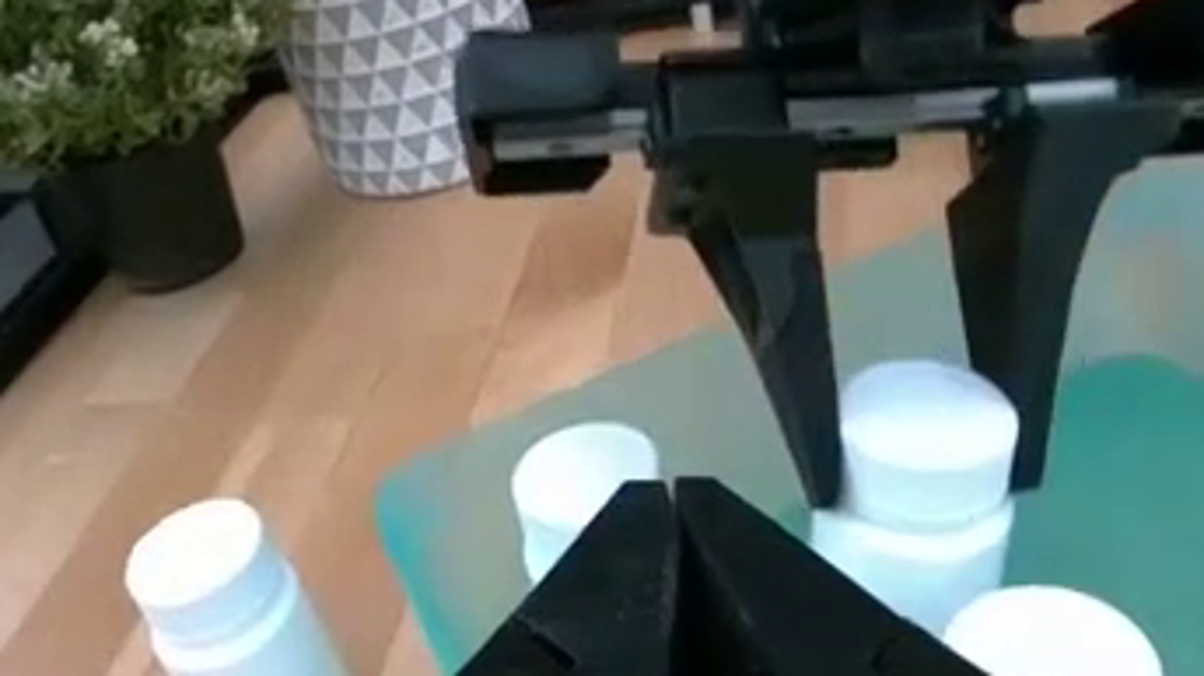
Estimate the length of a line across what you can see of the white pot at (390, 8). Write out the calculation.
True size ≈ 11.9 cm
Edge pixels: (304, 109), (522, 14)
Apparent size = √((522 - 304)² + (109 - 14)²) = 238 px
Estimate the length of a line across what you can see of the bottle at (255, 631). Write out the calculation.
True size ≈ 3.6 cm
Edge pixels: (173, 675), (309, 603)
Apparent size = √((309 - 173)² + (675 - 603)²) = 154 px
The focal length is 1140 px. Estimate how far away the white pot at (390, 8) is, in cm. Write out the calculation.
Distance from the camera = focal length · true size / apparent size = 1140 · 11.9 / 238 = 57.0 cm
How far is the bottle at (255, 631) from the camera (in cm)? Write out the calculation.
Distance from the camera = focal length · true size / apparent size = 1140 · 3.6 / 154 = 26.6 cm
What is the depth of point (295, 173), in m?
0.65
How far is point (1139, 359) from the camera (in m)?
0.35
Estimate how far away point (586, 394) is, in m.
0.30
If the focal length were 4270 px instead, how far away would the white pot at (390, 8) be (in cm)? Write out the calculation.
Distance from the camera = focal length · true size / apparent size = 4270 · 11.9 / 238 = 213.5 cm
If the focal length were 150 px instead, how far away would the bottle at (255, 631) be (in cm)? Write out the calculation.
Distance from the camera = focal length · true size / apparent size = 150 · 3.6 / 154 = 3.5 cm
